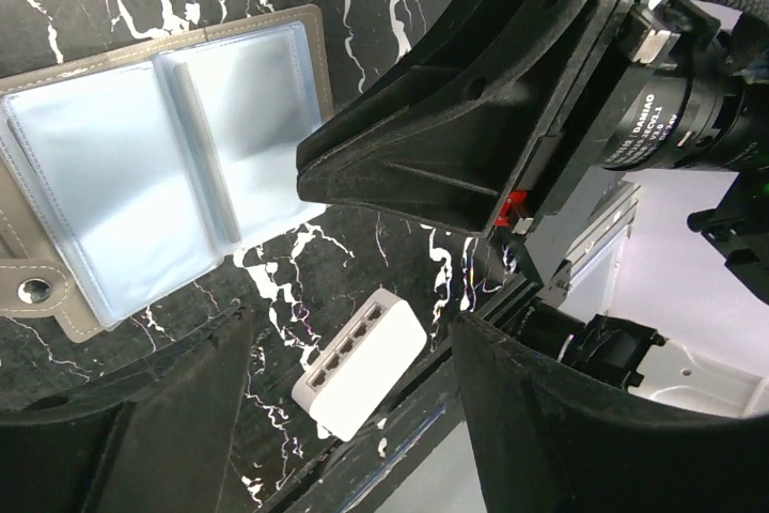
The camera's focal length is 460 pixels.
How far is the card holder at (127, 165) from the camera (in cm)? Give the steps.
Actual span ~ 9.9 cm
Edge pixels: (114, 51), (173, 290)
Span in pixels = sqrt((173 - 114)**2 + (290 - 51)**2) = 246 px
Distance = focal length * actual span / span in pixels = 460 * 9.9 / 246 = 18.5 cm
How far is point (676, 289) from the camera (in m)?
0.699
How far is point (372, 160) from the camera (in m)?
0.180
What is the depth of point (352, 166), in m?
0.181
